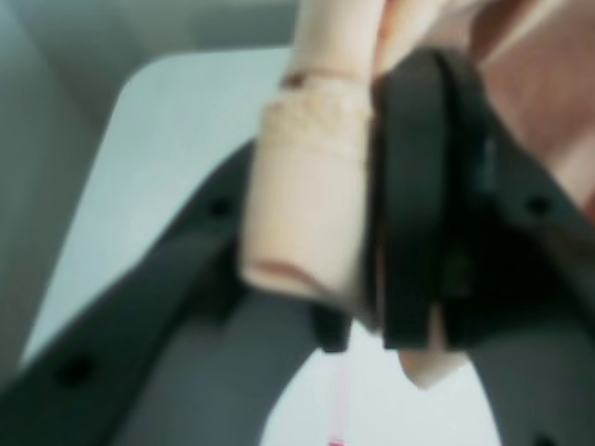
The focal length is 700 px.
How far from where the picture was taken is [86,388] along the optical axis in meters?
0.068

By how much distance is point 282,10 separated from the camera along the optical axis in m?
0.667

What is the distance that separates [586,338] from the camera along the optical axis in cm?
6.8

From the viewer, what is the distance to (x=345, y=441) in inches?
17.05

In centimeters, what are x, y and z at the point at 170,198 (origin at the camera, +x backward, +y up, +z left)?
(-57.2, 2.1, 9.8)

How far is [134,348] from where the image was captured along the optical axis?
72 millimetres

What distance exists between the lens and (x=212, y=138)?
1.956 feet

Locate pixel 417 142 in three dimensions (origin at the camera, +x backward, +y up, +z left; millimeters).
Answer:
(-94, 11, -17)

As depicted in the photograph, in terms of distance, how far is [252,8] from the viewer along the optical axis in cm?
67.0

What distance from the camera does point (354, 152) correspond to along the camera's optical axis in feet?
0.307

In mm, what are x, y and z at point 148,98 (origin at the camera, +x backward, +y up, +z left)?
(-645, 114, 132)

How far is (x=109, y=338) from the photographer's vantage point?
7.3 cm
